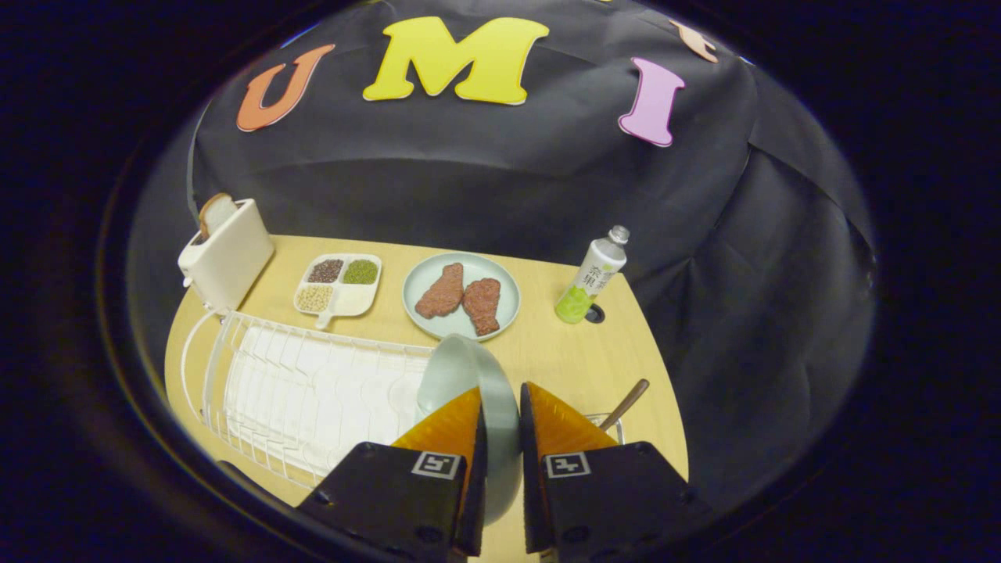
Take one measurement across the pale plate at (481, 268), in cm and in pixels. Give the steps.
True span ≈ 21.4 cm
Opposite edges: (402, 292), (520, 299)
Apparent span = √((520 - 402)² + (299 - 292)²) = 118 px
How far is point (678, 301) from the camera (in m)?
0.779
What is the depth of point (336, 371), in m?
0.279
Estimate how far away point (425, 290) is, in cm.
44.6
